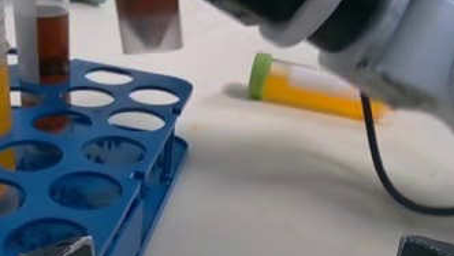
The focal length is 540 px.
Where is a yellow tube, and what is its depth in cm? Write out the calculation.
Pixel: (281, 82)
Endpoints: (304, 108), (312, 70)
Apparent span = sqrt((312 - 304)^2 + (108 - 70)^2) = 39 px
Real span ≈ 3.0 cm
Distance from the camera = focal length * real span / apparent span = 540 * 3.0 / 39 = 41.5 cm
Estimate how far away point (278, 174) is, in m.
0.33
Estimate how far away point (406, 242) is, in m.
0.10
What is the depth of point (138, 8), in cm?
23.7
